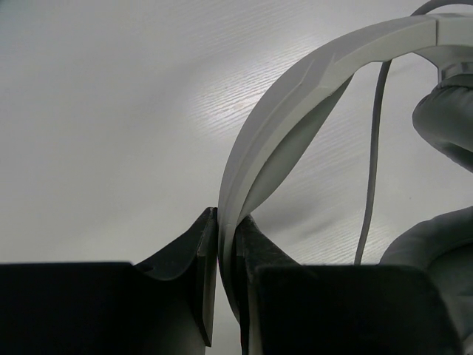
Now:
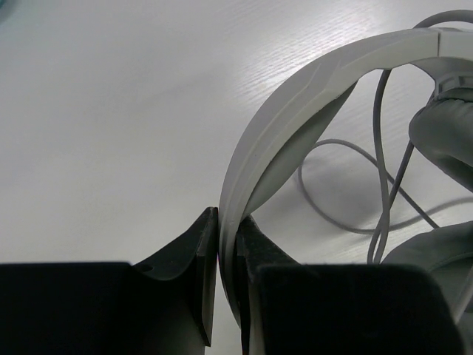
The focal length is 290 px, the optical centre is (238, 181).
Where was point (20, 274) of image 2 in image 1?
on the gripper
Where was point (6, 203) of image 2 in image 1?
out of view
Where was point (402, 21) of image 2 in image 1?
hidden
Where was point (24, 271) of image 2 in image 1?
on the gripper
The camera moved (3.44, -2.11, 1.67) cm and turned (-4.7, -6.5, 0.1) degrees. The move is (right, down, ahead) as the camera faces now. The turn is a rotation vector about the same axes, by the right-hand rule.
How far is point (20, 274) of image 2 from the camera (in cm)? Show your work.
Match in image 1: it moves with the camera, so can't triangulate
Depth ≈ 3.4 cm
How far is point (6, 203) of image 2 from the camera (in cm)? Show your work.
Match in image 1: out of view, so can't triangulate
Depth ≈ 33.9 cm
